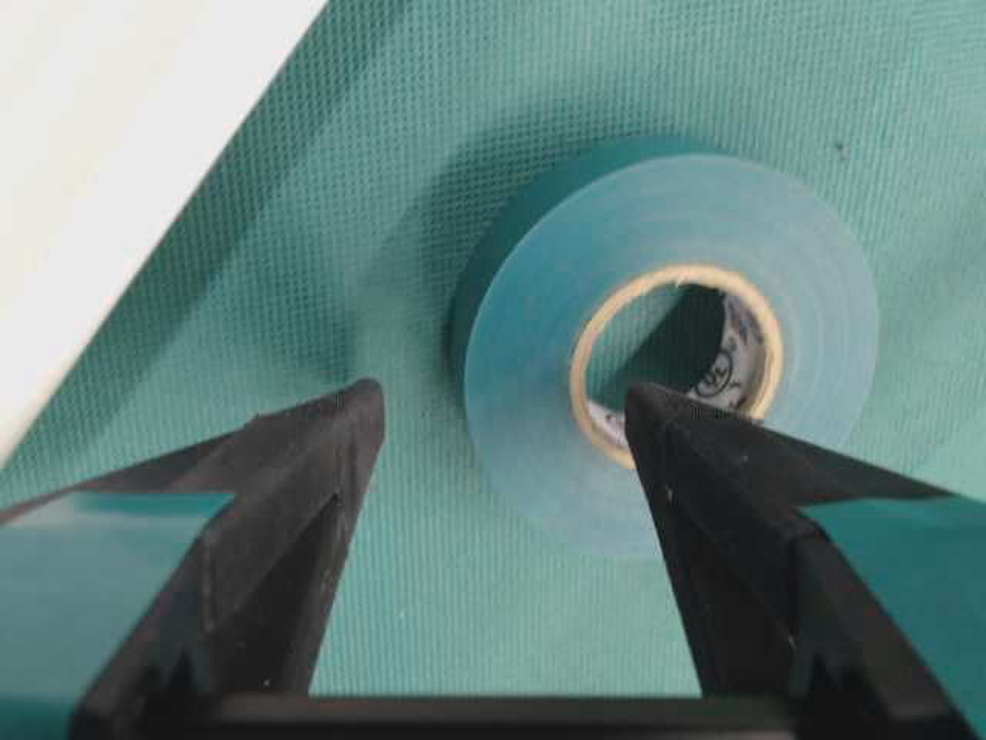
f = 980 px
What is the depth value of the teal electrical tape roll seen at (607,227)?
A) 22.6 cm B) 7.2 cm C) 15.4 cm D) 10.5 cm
C
